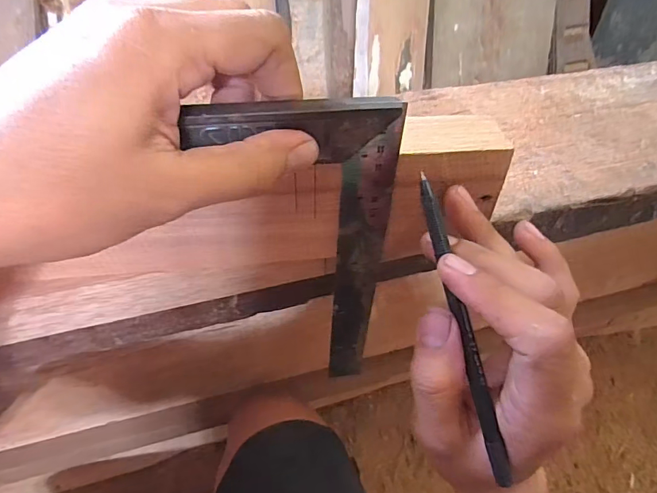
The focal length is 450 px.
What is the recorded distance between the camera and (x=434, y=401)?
196 mm

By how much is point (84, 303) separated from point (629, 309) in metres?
1.060

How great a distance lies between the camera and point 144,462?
2.531 feet

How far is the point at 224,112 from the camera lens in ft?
0.584

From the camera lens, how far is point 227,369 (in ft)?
2.065

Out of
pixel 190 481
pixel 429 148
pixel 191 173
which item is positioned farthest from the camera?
pixel 190 481

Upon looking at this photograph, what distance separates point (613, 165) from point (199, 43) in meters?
0.373

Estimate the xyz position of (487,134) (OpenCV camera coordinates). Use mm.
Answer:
(80, -56, 224)

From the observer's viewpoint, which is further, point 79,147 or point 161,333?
point 161,333

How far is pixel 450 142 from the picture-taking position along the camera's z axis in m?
0.216

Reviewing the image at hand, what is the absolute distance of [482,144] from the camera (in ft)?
0.710

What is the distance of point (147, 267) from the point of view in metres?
0.244

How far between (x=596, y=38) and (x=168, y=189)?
1484mm

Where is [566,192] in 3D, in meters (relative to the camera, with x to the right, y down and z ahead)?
(0.191, -0.043, 0.357)

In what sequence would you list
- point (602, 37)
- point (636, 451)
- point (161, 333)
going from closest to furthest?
1. point (161, 333)
2. point (636, 451)
3. point (602, 37)

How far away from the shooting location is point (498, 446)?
196mm

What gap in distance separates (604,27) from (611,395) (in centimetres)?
98.5

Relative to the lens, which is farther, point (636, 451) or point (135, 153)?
point (636, 451)

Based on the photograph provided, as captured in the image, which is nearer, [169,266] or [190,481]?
[169,266]

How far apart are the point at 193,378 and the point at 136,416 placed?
10.6 cm

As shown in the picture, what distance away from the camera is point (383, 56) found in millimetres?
896

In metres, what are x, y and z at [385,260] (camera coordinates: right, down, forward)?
(0.033, 0.008, 0.263)

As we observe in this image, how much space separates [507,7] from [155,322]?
1.009 meters
